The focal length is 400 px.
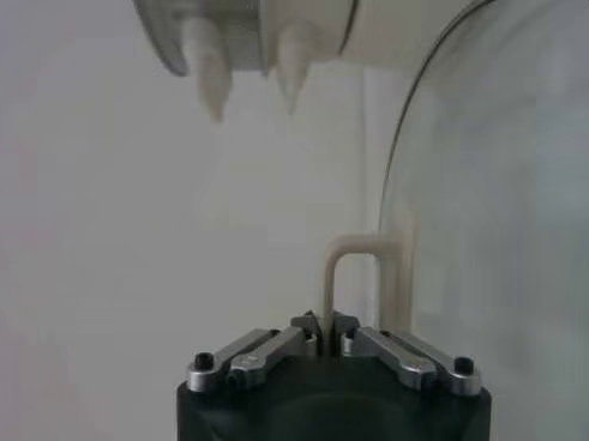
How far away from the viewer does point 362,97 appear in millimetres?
580

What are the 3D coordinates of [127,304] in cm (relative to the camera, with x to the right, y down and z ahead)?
(-24.9, 12.6, 59.5)

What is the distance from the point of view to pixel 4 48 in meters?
0.556

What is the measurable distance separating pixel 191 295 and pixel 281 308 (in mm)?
137

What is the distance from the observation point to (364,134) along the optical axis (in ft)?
1.914

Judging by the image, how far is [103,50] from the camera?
56.0cm

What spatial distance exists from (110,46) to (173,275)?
0.337m

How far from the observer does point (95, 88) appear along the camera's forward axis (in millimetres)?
565

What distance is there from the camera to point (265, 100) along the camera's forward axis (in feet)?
1.891

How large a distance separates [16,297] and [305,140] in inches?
19.08

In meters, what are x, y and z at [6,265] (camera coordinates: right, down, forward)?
(-0.420, 0.066, 0.584)

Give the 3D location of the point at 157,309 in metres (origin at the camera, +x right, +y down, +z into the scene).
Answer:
(-0.205, 0.134, 0.597)

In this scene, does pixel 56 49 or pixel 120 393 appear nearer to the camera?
pixel 56 49

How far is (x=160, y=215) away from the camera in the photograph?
58.5 cm

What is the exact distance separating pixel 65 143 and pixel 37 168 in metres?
0.054

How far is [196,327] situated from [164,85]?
14.10 inches

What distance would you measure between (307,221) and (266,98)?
188mm

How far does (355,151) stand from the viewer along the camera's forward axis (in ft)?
1.926

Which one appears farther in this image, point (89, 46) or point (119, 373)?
point (119, 373)

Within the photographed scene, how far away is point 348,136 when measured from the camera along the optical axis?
1.919 feet
